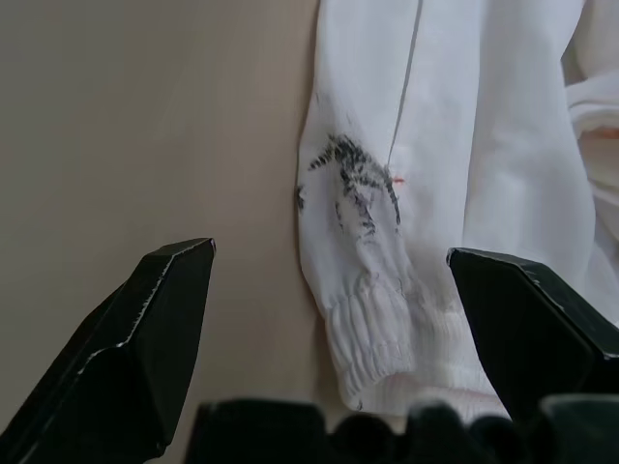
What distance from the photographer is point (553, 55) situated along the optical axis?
0.485 feet

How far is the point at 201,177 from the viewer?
11.4 cm

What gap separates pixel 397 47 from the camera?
139 mm

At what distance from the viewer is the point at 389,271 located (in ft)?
0.390

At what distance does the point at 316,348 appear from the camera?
13.0cm

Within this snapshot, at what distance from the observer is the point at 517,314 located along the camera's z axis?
73 millimetres

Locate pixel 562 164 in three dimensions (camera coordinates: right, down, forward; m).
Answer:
(0.095, -0.025, 0.140)

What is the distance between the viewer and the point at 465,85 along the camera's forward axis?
0.146 m

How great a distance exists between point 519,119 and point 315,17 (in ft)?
0.285

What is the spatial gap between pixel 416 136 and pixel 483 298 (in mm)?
70

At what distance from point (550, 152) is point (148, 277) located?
5.80 inches

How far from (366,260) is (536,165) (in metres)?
0.081

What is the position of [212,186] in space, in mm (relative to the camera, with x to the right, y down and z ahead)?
(-29, -14, 116)

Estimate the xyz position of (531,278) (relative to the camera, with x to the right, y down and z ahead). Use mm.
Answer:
(41, 9, 70)

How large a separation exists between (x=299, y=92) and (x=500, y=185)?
82 millimetres

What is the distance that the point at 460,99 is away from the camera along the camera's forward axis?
145 millimetres

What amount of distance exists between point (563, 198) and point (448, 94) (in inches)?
2.24

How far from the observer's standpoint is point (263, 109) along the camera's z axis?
12.6 cm
